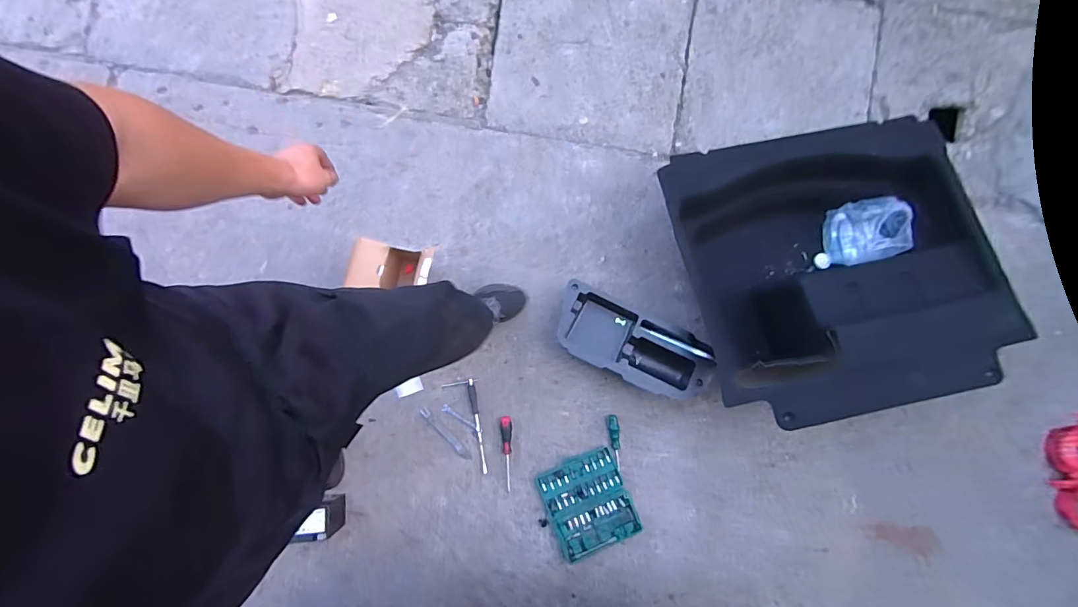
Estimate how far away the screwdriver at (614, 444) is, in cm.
133.6
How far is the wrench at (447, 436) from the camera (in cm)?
132.8
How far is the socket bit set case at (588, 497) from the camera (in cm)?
129.4
